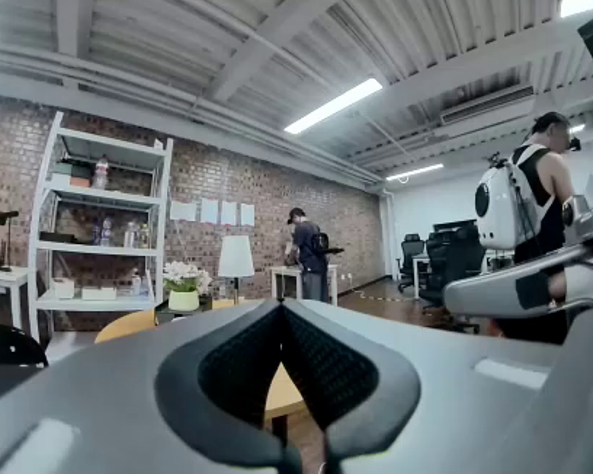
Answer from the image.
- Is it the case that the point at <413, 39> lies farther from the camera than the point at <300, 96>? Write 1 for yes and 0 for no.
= 0
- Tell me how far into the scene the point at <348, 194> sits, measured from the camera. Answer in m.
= 4.83
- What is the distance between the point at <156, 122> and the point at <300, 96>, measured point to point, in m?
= 1.84
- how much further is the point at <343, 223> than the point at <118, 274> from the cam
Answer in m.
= 2.82
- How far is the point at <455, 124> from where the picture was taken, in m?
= 2.52
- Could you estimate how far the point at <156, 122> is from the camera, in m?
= 1.99
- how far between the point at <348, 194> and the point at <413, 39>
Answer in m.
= 3.44
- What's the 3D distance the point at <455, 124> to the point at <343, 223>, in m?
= 2.75
